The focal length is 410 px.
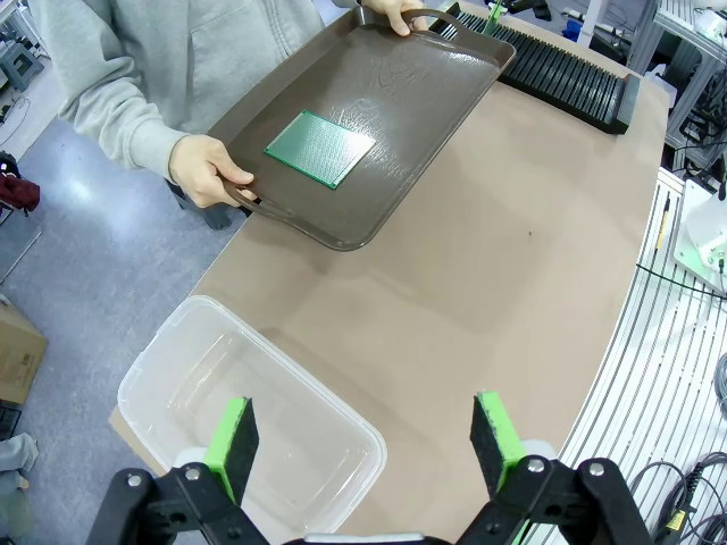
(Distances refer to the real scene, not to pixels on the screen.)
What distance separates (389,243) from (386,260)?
0.03 m

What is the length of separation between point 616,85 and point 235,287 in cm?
84.7

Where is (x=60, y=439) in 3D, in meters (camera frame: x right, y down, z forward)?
(-1.339, 0.717, 1.357)

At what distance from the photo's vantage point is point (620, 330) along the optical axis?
664mm

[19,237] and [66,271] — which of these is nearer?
[66,271]

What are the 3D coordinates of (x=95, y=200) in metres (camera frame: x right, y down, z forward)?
(-1.414, -0.410, 1.822)

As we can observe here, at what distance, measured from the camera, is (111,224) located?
174.8 cm

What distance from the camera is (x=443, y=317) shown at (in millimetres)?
569

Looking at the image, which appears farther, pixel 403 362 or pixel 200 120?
pixel 200 120

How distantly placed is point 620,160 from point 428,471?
0.63 meters

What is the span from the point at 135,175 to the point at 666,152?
8.876 feet

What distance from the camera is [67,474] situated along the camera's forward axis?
129.8 centimetres

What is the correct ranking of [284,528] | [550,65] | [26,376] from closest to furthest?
[284,528], [550,65], [26,376]

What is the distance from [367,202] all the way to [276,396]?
0.29 metres

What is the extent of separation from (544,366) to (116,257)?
1.83 m

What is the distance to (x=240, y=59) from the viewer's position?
0.56m

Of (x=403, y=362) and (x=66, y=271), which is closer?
(x=403, y=362)

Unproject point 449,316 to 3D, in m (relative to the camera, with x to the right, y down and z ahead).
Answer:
(0.121, 0.054, 0.568)

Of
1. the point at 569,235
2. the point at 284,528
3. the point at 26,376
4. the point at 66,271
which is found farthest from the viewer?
the point at 66,271

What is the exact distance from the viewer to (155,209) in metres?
1.75

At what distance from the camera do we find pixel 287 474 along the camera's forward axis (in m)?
0.50

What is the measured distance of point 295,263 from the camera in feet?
2.04

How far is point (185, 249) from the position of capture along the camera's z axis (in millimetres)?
1645
